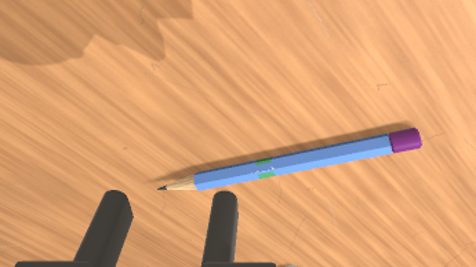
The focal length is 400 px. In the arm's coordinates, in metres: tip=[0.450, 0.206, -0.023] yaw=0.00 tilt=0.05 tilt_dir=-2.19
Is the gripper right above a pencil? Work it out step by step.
Pencil: pixel (301, 160)
Going straight down, the gripper lands at: (208, 84)
Offset right in the image ≈ 0.040 m
Offset up in the image ≈ -0.036 m
Image right, in the arm's axes = (cos(yaw), sin(yaw)) = (cos(0.00), sin(0.00)) = (1.000, 0.000)
Image up, in the arm's axes = (-sin(yaw), cos(yaw)) = (0.000, 1.000)
Move = offset right · image right + offset up · image up = 0.040 · (1.000, 0.000) + (-0.036) · (0.000, 1.000) = (0.040, -0.036) m
New position = tip + move = (0.450, 0.206) + (0.040, -0.036) = (0.490, 0.170) m
Length of the move = √(0.040² + (-0.036)²) = 0.054 m
Lined up (within 0.02 m)? 0.054 ≥ 0.02, so no
